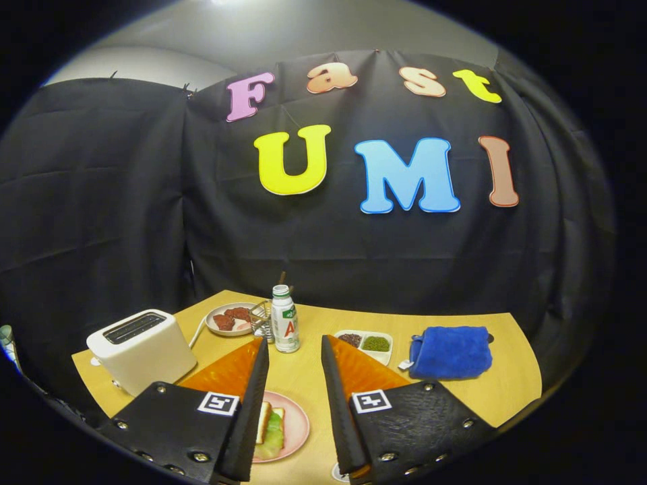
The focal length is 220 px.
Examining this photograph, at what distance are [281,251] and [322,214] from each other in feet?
0.764

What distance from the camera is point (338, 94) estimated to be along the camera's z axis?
697 mm

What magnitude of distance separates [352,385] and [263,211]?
840 mm

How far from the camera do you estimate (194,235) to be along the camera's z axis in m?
0.980

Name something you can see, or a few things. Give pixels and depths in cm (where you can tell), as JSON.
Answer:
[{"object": "white divided tray", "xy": [366, 342], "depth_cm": 48.8}, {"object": "white toaster", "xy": [141, 349], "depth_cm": 25.2}, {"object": "pink plate", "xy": [298, 421]}, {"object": "wooden table", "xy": [480, 397]}, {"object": "small wire rack", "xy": [261, 320]}, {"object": "folded blue cloth", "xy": [451, 351], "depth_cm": 35.3}]

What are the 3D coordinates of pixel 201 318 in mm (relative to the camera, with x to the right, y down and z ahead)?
(-409, 298, 623)

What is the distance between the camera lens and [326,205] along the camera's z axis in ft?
2.540

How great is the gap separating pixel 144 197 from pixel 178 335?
837 millimetres

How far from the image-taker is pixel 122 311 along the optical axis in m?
0.643

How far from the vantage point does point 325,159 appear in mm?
753

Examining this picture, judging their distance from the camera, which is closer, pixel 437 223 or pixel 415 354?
pixel 415 354

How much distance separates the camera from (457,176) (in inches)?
24.25

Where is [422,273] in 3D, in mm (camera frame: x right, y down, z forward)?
(341, 116, 699)

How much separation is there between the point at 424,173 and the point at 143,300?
1.326 metres

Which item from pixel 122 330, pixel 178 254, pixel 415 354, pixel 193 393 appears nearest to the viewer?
pixel 193 393

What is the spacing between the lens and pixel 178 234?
967 millimetres

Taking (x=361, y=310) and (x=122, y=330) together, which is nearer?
(x=122, y=330)

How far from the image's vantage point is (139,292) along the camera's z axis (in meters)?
0.741
